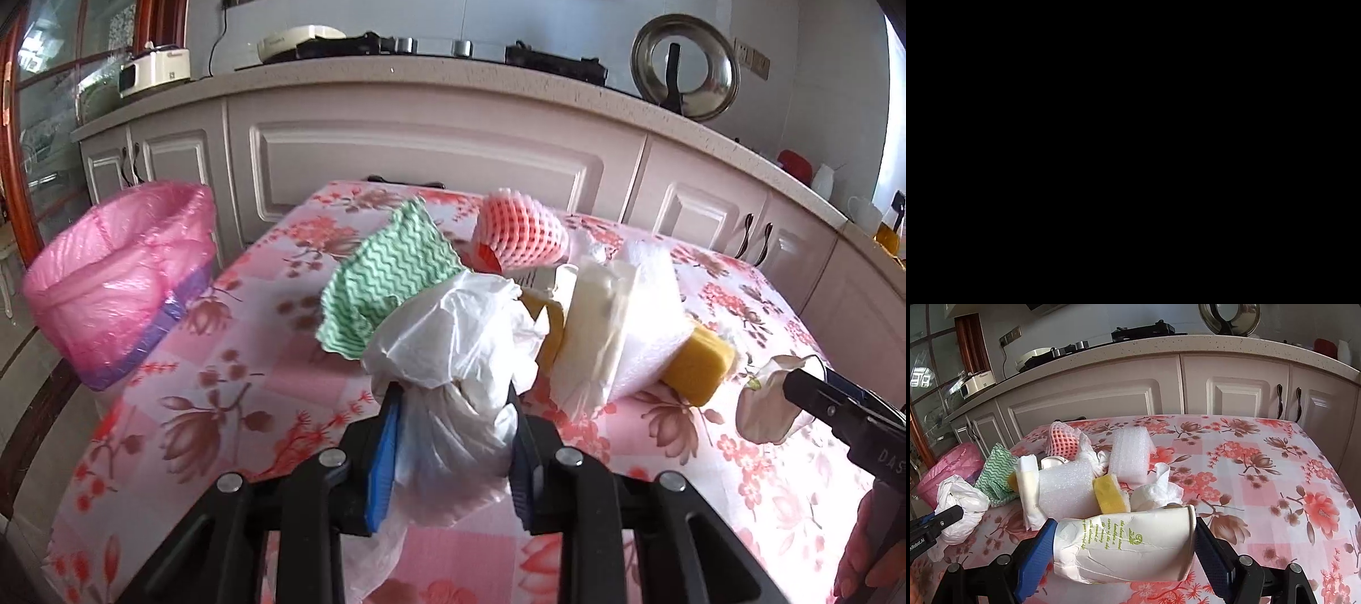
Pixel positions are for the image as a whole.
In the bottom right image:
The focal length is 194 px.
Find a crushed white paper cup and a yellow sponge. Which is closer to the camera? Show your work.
Crushed white paper cup: pixel (1124, 546), depth ≈ 10.7 cm
Yellow sponge: pixel (1110, 496), depth ≈ 19.2 cm
Comparison: 10.7 < 19.2
Closer: crushed white paper cup
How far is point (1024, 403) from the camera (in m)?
0.635
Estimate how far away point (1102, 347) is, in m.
0.405
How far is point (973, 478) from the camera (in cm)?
40.3
